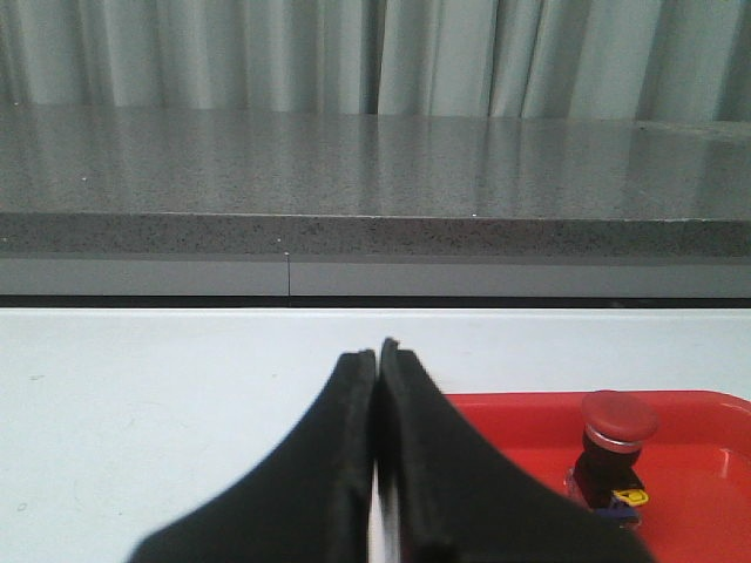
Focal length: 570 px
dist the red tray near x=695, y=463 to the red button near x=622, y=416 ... 131 millimeters.
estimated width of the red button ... 37 millimeters.
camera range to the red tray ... 384 millimeters.
